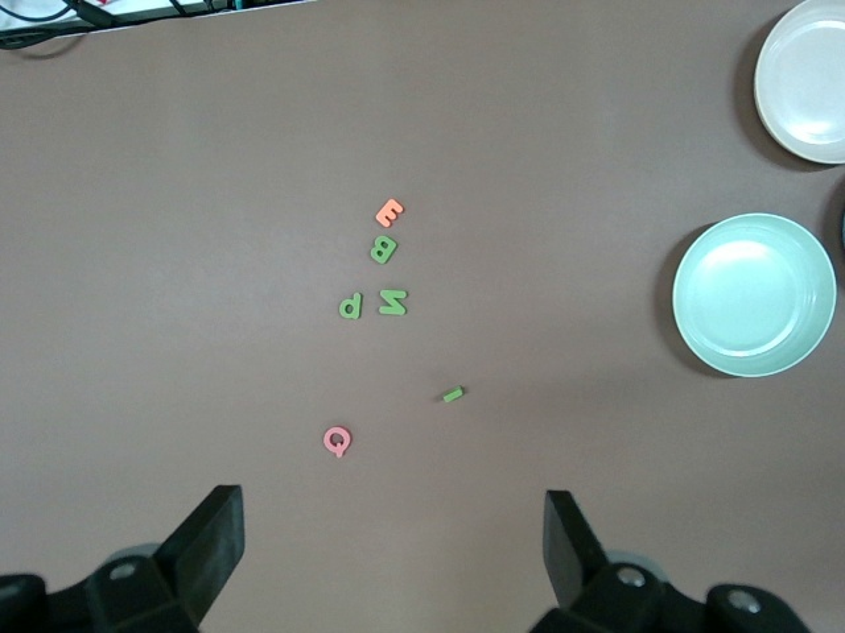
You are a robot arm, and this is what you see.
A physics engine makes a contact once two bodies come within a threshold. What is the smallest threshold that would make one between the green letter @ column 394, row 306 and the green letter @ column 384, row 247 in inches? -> 1.4
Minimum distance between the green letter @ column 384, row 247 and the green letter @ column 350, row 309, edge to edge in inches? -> 1.8
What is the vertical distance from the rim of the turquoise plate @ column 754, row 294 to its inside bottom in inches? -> 0.7
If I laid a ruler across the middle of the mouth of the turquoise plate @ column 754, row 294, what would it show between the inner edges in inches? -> 7.2
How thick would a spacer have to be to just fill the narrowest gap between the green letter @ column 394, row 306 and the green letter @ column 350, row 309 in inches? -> 0.9
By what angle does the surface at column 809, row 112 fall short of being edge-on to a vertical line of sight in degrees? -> 90
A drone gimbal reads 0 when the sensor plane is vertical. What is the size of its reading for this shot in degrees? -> 88
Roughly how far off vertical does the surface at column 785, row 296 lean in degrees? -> 87
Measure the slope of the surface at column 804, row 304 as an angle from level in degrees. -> 28
